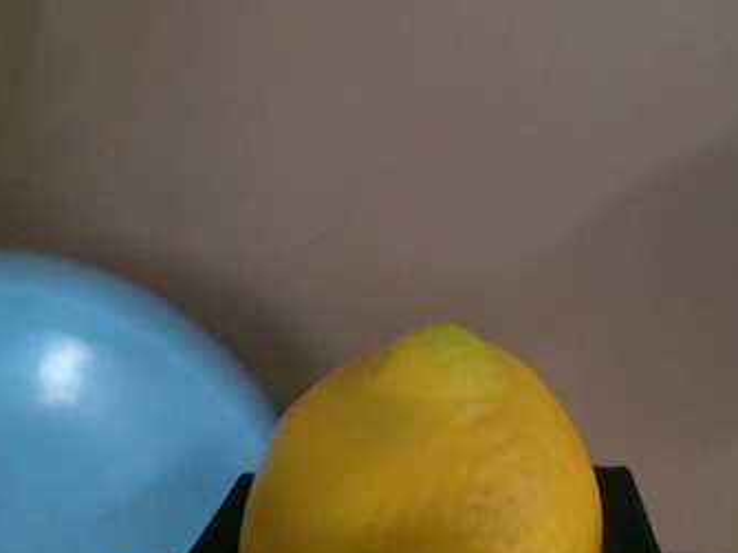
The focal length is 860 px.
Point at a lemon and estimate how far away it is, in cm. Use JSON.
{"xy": [424, 527], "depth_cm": 11.3}
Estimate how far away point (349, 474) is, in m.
0.119
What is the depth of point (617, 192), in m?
0.275
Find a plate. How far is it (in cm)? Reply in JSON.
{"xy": [12, 432], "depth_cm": 27.5}
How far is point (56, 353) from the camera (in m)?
0.271
